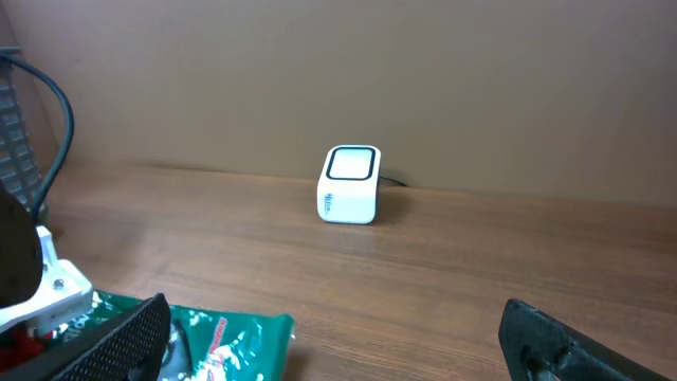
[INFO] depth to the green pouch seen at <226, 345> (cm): 28.8
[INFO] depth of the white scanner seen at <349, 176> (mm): 527
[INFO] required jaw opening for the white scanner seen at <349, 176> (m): 0.090
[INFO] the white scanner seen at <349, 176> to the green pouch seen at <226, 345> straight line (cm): 30.5
